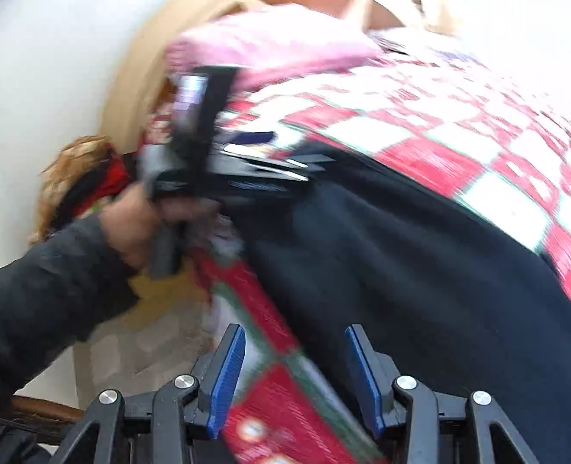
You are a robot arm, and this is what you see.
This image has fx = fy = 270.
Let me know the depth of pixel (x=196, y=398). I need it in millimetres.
Approximately 66 mm.
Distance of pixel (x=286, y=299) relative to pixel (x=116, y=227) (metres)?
0.180 m or so.
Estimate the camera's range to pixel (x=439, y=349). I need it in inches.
About 5.0 in.
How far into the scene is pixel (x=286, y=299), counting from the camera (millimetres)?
It's roughly 186 mm from the lens.
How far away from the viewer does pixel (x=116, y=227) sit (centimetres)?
22.5 cm from the camera.
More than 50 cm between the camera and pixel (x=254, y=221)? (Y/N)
N
